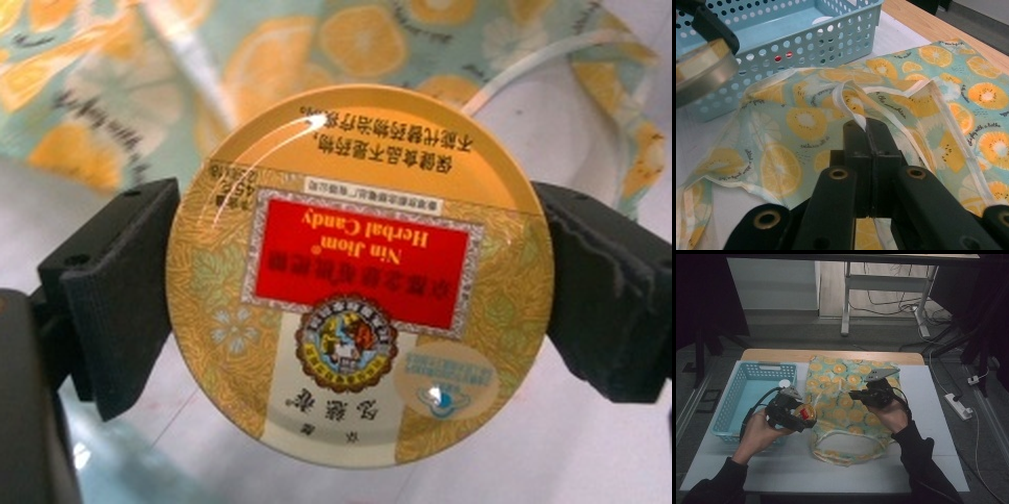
Say whether the round candy tin at (358, 275) is located less than 10 centimetres from the camera that shot this. Yes or no?

yes

Say whether the surface at (34, 321) is located less than 5 centimetres from the camera that shot this. Yes or no?

no

Say whether the surface at (17, 49) is located less than 10 centimetres from the camera that shot this. Yes or no?

no

Say whether the surface at (303, 131) is located less than 3.7 centimetres from the camera that shot this. Yes or no?

no

Say whether the surface at (438, 171) is located less than 4 centimetres from the camera that shot this. Yes or no?

no

Say whether the surface at (185, 353) is located less than 4 centimetres from the camera that shot this. Yes or no?

no

